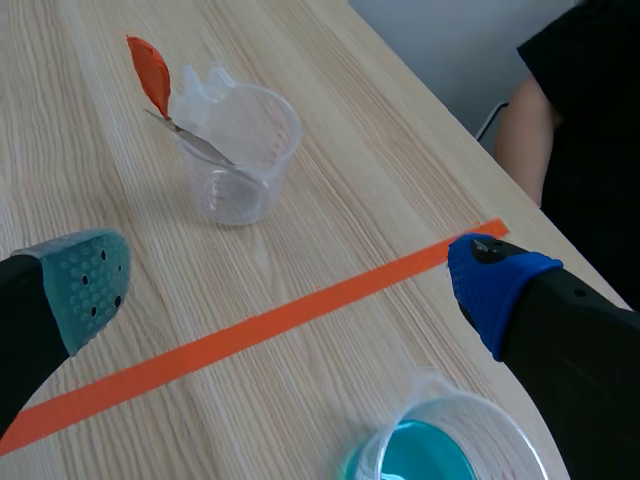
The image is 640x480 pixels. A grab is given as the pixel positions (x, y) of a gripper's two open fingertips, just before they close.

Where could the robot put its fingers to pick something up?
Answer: [[148, 103], [179, 89]]

